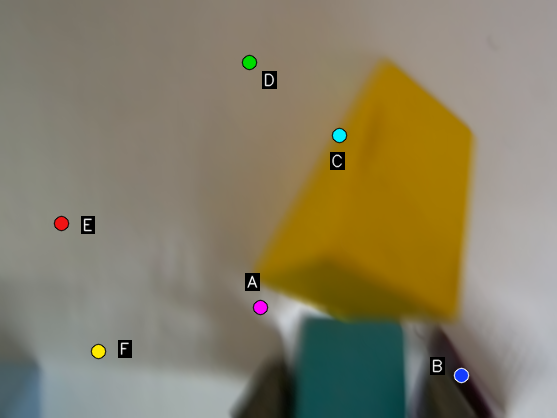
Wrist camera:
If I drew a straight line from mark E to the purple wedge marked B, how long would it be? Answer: The segment joining mark E and the purple wedge marked B has a length of 101 mm.
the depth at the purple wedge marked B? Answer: The camera sees the purple wedge marked B at a depth of 84 mm.
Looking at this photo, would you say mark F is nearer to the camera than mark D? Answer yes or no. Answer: no
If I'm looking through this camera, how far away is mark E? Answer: The depth of mark E is 80 mm.
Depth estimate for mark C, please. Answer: The range from the camera to mark C is 70 mm.
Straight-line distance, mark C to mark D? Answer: Taking depth into account, mark C and mark D are 22 mm apart.
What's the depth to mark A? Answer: The depth of mark A is 89 mm.
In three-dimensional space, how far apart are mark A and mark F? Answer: Measured in 3D, the distance from mark A to mark F is 39 mm.
